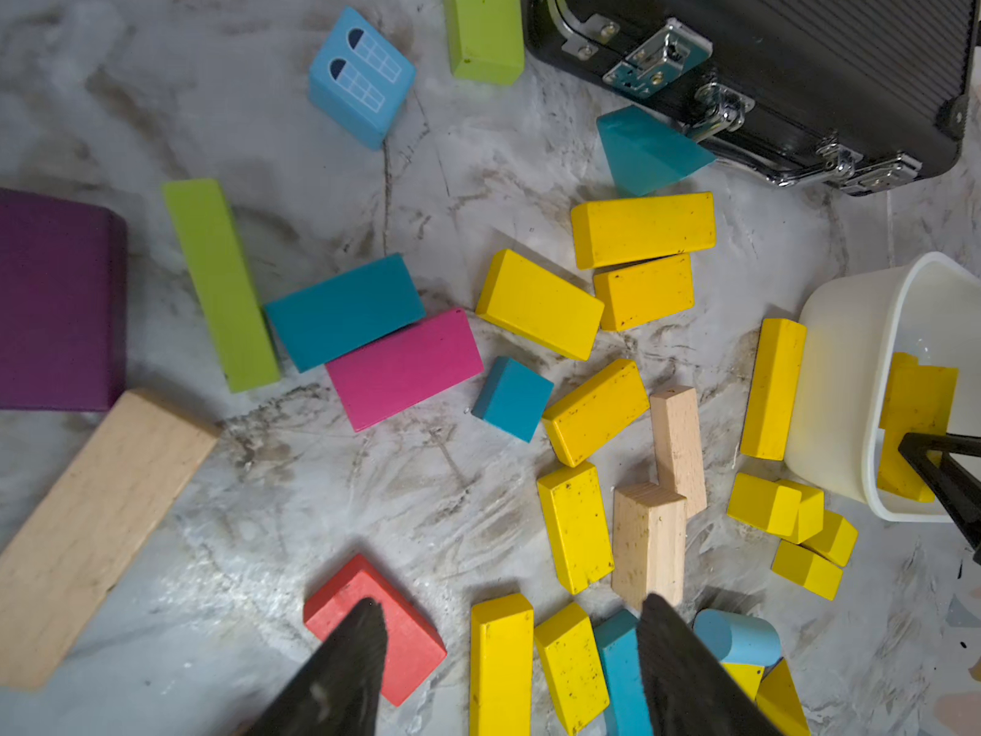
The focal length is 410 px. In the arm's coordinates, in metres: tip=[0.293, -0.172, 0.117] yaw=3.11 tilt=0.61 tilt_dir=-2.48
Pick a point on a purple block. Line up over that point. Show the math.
Purple block: at (51, 243)
Spot straight below the gripper: (404, 481)
Error right in the picture ≈ -0.104 m
Error up in the picture ≈ 0.088 m
Picture right, in the arm's axes = (cos(yaw), sin(yaw)) = (cos(3.11), sin(3.11)) = (-1.000, 0.032)
Picture up, in the arm's axes = (-sin(yaw), cos(yaw)) = (-0.032, -1.000)
Move = error right × picture right + error up × picture up = -0.104 × (-1.000, 0.032) + 0.088 × (-0.032, -1.000) = (0.101, -0.091) m
Target = tip + move = (0.293, -0.172) + (0.101, -0.091) = (0.394, -0.263) m
Length of the move = √(0.101² + (-0.091)²) = 0.136 m
Lined up already (within 0.02 m)? 0.136 ≥ 0.02, so no
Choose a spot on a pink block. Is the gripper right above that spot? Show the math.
Pink block: at (386, 376)
Spot straight below the gripper: (404, 481)
Error right in the picture ≈ -0.009 m
Error up in the picture ≈ 0.047 m
Picture right, in the arm's axes = (cos(yaw), sin(yaw)) = (cos(3.11), sin(3.11)) = (-1.000, 0.032)
Picture up, in the arm's axes = (-sin(yaw), cos(yaw)) = (-0.032, -1.000)
Move = error right × picture right + error up × picture up = -0.009 × (-1.000, 0.032) + 0.047 × (-0.032, -1.000) = (0.007, -0.047) m
Target = tip + move = (0.293, -0.172) + (0.007, -0.047) = (0.300, -0.219) m
Length of the move = √(0.007² + (-0.047)²) = 0.048 m
Lined up (within 0.02 m)? 0.048 ≥ 0.02, so no
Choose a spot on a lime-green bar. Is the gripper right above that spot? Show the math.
Lime-green bar: at (198, 208)
Spot straight below the gripper: (404, 481)
Error right in the picture ≈ -0.065 m
Error up in the picture ≈ 0.097 m
Picture right, in the arm's axes = (cos(yaw), sin(yaw)) = (cos(3.11), sin(3.11)) = (-1.000, 0.032)
Picture up, in the arm's axes = (-sin(yaw), cos(yaw)) = (-0.032, -1.000)
Move = error right × picture right + error up × picture up = -0.065 × (-1.000, 0.032) + 0.097 × (-0.032, -1.000) = (0.062, -0.099) m
Target = tip + move = (0.293, -0.172) + (0.062, -0.099) = (0.355, -0.271) m
Length of the move = √(0.062² + (-0.099)²) = 0.117 m
Lined up (within 0.02 m)? 0.117 ≥ 0.02, so no
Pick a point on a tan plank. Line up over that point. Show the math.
Tan plank: at (137, 492)
Spot straight below the gripper: (404, 481)
Error right in the picture ≈ -0.089 m
Error up in the picture ≈ 0.014 m, after correcting for the viewing angle (in raw pixels, the point is below the landing spot)
Picture right, in the arm's axes = (cos(yaw), sin(yaw)) = (cos(3.11), sin(3.11)) = (-1.000, 0.032)
Picture up, in the arm's axes = (-sin(yaw), cos(yaw)) = (-0.032, -1.000)
Move = error right × picture right + error up × picture up = -0.089 × (-1.000, 0.032) + 0.014 × (-0.032, -1.000) = (0.089, -0.017) m
Target = tip + move = (0.293, -0.172) + (0.089, -0.017) = (0.382, -0.189) m
Length of the move = √(0.089² + (-0.017)²) = 0.091 m
Lined up already (within 0.02 m)? 0.091 ≥ 0.02, so no
